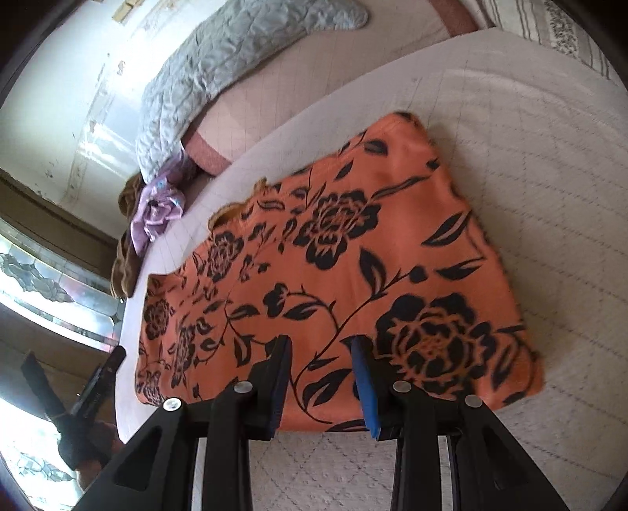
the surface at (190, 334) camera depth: 0.226 meters
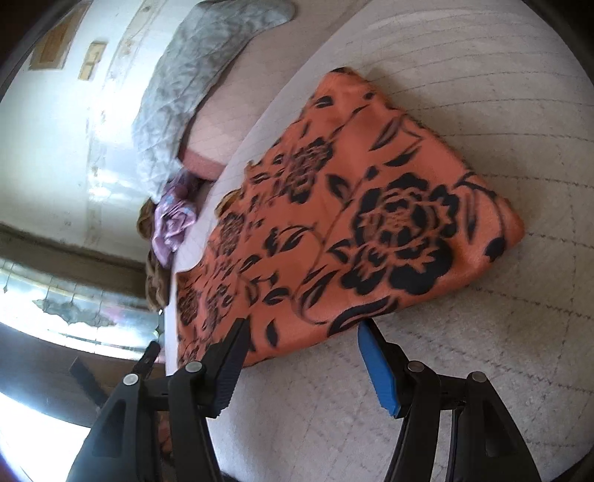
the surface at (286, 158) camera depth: 0.240 meters
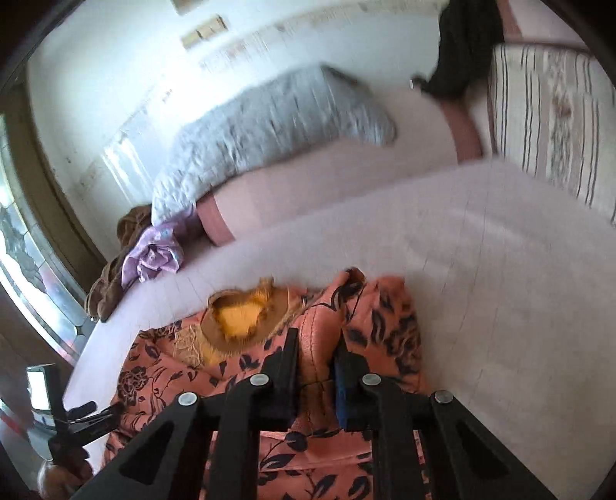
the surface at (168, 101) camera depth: 0.591 meters
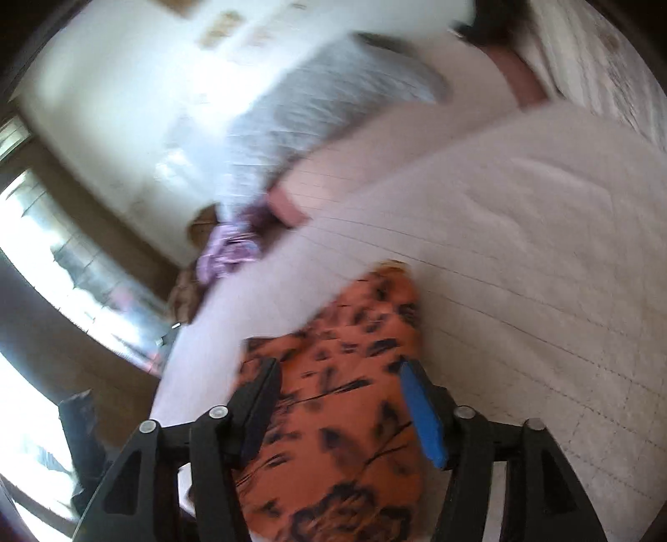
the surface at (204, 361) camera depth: 0.514 meters
